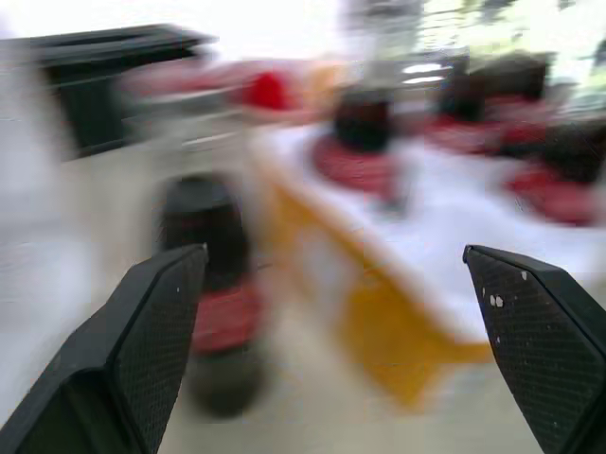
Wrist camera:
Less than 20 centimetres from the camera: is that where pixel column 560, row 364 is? Yep.
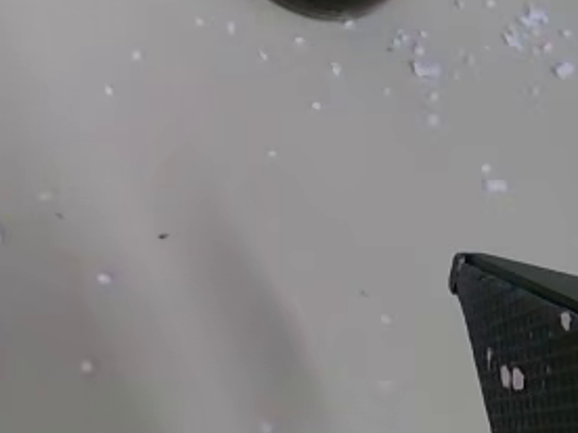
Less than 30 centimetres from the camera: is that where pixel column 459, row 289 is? Yep.
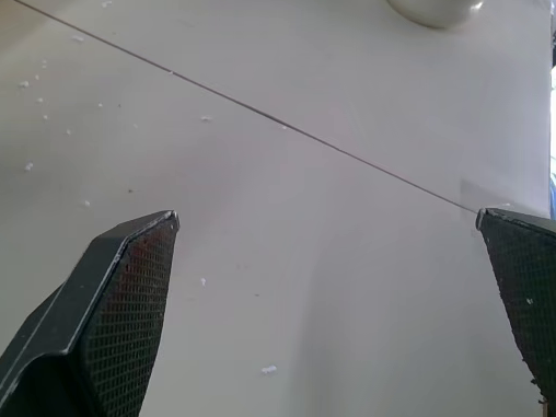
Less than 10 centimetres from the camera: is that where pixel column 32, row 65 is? Nope.
